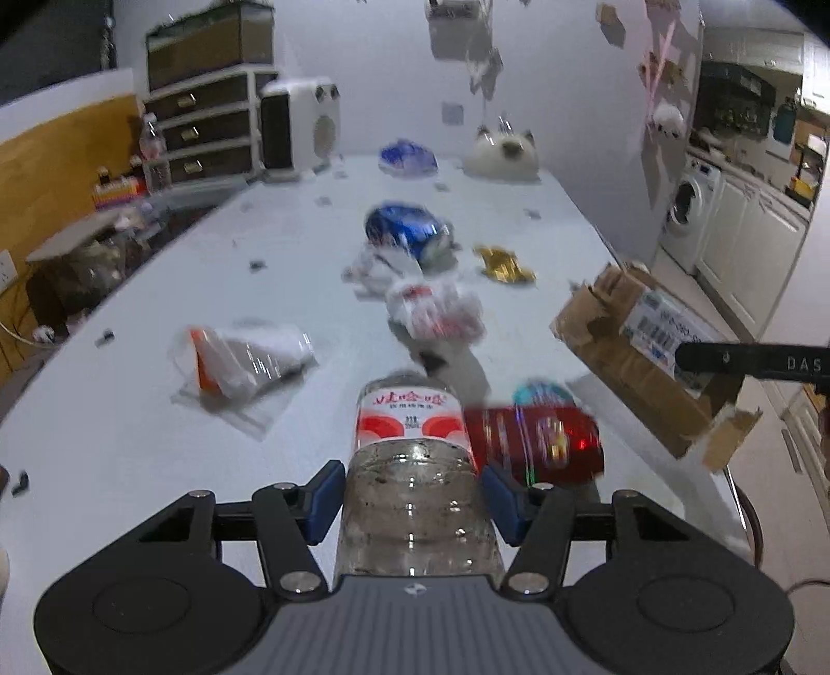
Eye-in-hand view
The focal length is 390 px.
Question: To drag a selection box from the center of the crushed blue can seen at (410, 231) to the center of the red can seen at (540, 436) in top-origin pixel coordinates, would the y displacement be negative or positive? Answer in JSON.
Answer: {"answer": "positive"}

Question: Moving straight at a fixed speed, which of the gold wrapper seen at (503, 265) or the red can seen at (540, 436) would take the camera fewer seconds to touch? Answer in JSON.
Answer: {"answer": "the red can"}

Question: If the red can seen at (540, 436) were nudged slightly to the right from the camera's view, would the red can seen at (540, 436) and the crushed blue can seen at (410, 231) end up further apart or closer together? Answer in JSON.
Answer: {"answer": "further apart"}

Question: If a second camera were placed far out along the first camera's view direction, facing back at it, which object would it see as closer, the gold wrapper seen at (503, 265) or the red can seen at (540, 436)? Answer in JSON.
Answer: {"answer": "the gold wrapper"}

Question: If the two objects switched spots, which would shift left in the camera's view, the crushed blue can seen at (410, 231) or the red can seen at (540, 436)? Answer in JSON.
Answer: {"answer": "the red can"}

